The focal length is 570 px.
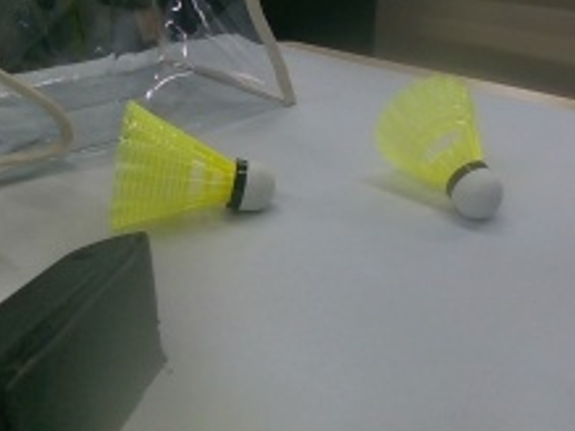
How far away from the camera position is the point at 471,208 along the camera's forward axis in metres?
0.28

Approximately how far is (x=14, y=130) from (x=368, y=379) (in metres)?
0.34

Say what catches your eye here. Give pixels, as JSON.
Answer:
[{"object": "clear plastic pouch", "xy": [82, 45]}]

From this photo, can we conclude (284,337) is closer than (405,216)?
Yes

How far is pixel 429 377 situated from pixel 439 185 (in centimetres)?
13.6

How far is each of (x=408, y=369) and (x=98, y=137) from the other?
298 millimetres

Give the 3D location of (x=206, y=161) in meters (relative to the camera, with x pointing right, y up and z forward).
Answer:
(-0.039, 0.027, 0.296)

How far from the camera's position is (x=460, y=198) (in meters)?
0.28

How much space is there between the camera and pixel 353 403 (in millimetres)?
188

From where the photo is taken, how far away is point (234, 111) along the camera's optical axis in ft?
1.52

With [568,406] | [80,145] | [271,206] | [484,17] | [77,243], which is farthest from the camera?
[484,17]

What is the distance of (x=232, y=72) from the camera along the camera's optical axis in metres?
0.47

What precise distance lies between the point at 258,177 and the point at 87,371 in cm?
23.5

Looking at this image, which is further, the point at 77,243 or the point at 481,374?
the point at 77,243

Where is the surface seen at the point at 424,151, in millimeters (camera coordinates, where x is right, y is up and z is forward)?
(75, 35, 306)

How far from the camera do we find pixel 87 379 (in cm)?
7.1

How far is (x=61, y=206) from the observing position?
13.12 inches

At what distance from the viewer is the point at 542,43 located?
1493mm
